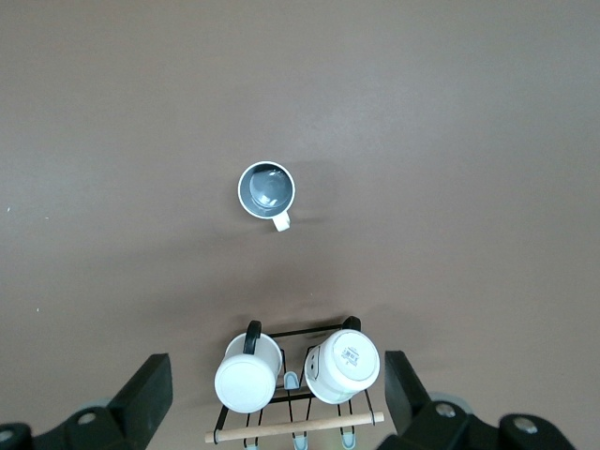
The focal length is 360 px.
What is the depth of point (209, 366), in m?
0.667
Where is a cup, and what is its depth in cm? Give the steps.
Position in the image: (250, 365)
Edge pixels: (233, 409), (265, 334)
Size in the image = √((265 − 233)² + (409 − 334)²) = 82 px
True size ≈ 11.8 cm
Distance = focal length × true size / size in the image = 360 × 11.8 / 82 = 51.8 cm
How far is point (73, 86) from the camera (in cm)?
58.9
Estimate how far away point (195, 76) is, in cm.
58.6
